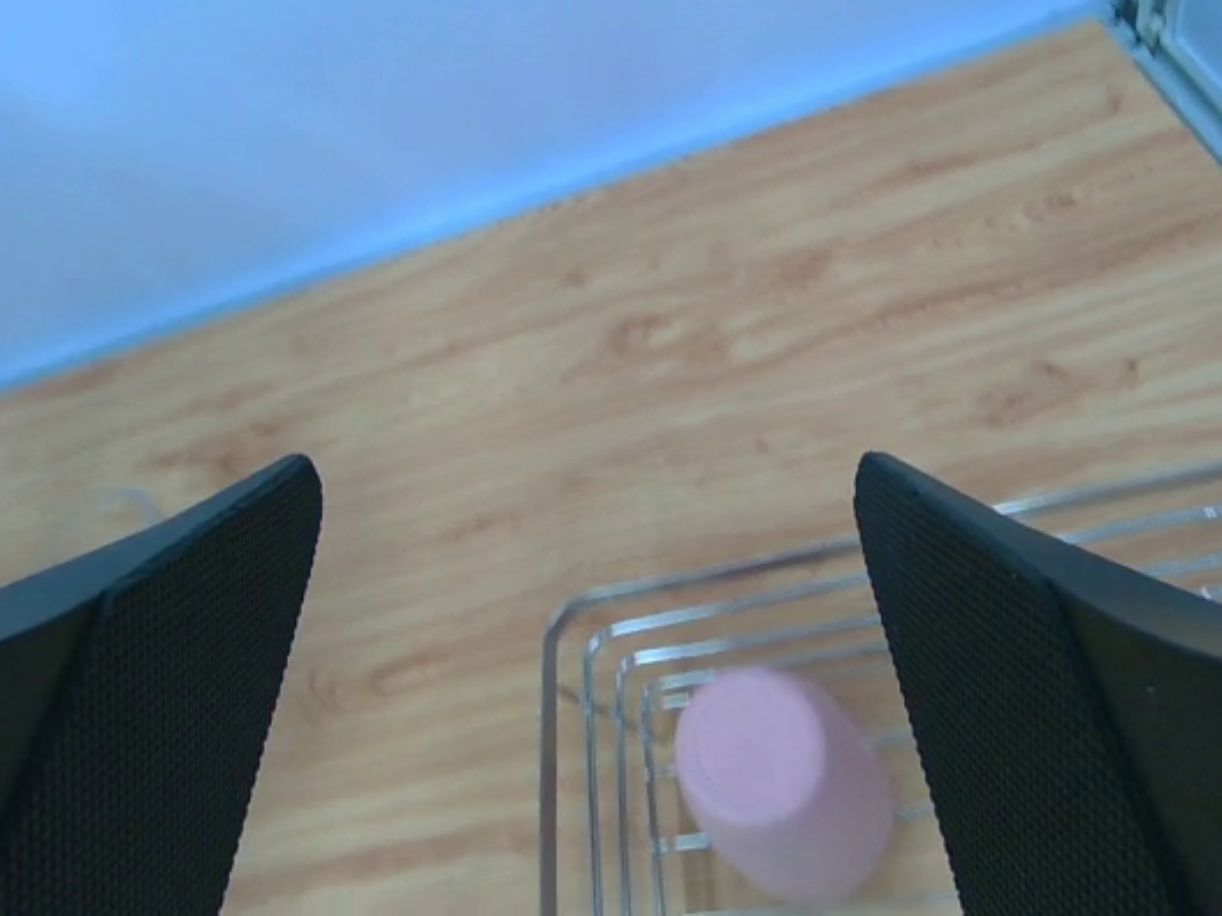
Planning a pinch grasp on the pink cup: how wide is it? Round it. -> My estimate is 7cm.
